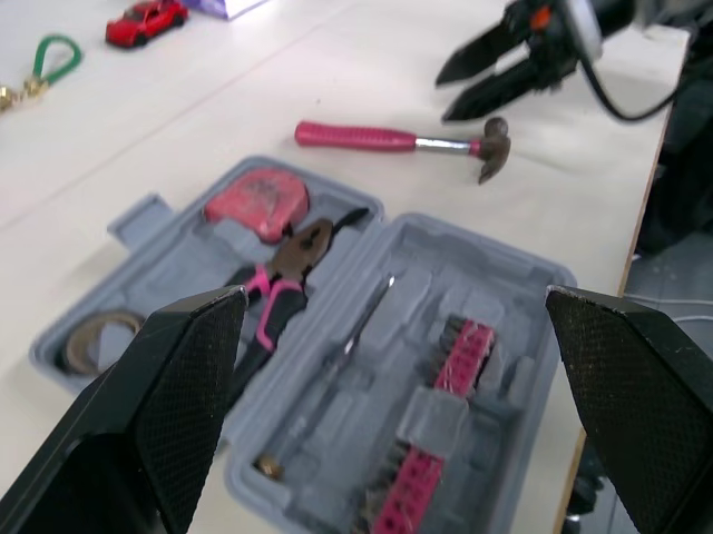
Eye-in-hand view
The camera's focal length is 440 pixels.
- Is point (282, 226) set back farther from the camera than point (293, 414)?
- yep
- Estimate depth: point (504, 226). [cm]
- 31.4 centimeters
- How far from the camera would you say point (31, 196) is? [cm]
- 33.2 centimeters
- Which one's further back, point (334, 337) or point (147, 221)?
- point (147, 221)
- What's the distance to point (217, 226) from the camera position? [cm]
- 29.0 centimeters
